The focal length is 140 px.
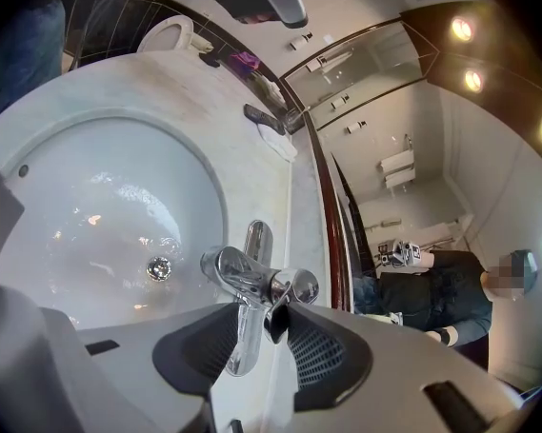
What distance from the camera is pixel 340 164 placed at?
1.389m

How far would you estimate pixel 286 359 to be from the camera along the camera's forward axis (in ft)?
0.607

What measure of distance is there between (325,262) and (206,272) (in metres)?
0.223

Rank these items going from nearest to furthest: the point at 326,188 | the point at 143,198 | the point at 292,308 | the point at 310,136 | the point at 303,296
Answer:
the point at 292,308
the point at 303,296
the point at 143,198
the point at 326,188
the point at 310,136

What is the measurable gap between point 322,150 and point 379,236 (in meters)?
1.488

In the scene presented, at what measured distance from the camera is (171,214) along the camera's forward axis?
27.6 cm

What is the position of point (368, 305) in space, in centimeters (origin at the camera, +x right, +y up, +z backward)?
(53.7, -47.2, -61.7)

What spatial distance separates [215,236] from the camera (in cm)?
24.5

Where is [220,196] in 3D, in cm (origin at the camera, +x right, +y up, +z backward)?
(-9.2, 3.8, -25.4)

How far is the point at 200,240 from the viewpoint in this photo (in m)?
0.268

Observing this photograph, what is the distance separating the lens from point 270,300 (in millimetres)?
154

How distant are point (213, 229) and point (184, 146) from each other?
6.97 inches

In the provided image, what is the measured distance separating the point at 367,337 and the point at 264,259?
0.742ft

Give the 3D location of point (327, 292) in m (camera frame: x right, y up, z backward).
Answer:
(0.098, -0.129, -0.220)

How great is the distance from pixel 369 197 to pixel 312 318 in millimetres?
1980

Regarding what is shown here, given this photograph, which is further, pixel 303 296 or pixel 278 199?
pixel 278 199

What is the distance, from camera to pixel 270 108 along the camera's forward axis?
0.657 meters

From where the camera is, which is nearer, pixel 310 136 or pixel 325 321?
pixel 325 321

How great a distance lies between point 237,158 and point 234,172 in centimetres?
4.8

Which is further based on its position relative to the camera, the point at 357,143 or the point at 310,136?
the point at 357,143

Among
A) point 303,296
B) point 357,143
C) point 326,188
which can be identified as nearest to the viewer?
point 303,296

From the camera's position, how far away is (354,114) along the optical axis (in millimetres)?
986

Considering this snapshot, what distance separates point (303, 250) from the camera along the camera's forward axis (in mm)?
305
